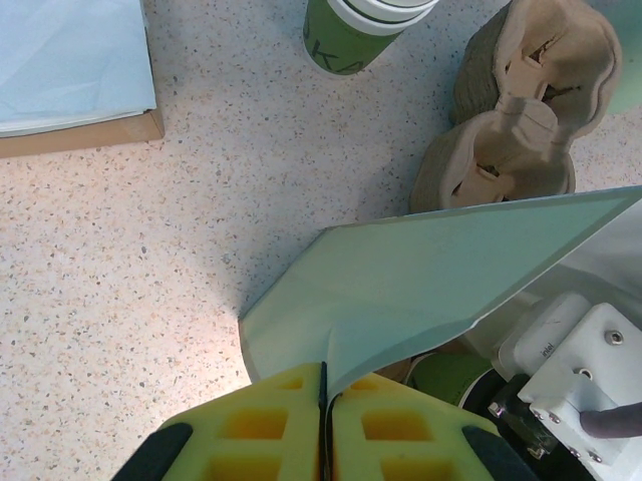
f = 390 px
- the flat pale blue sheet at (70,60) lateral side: Left
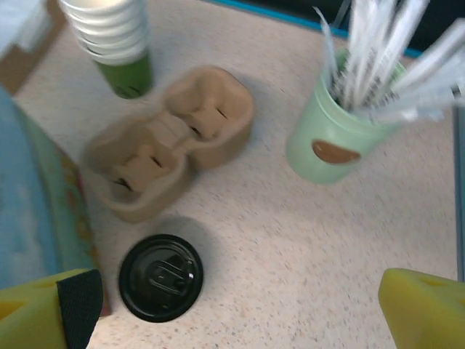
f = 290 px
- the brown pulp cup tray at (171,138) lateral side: Left
